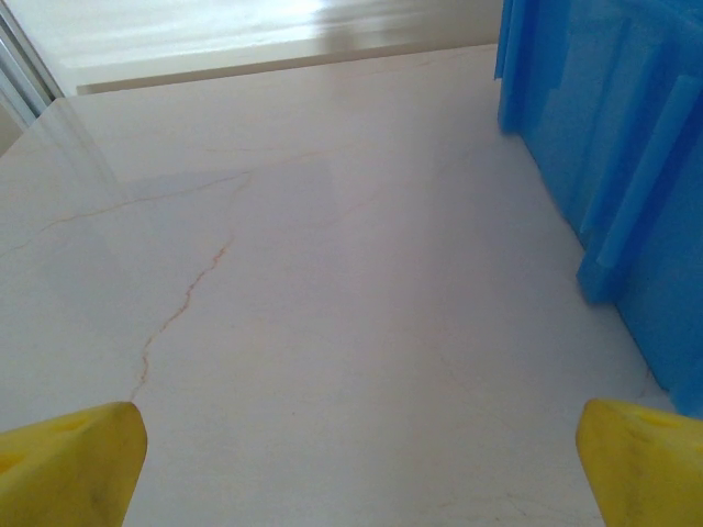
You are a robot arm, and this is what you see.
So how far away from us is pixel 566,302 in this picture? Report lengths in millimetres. The estimated depth of pixel 566,302 from the camera is 188 millimetres.
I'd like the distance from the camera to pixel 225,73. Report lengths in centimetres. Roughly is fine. Seen from the camera, pixel 225,73 lies at a depth of 42 centimetres.
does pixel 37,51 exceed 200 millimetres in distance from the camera yes
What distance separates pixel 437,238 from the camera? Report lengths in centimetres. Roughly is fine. The estimated depth of pixel 437,238 from the camera is 22 centimetres.
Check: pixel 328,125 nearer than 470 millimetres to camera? yes
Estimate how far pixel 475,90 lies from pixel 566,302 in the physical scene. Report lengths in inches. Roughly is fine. Pixel 566,302 and pixel 475,90 are 8 inches apart.
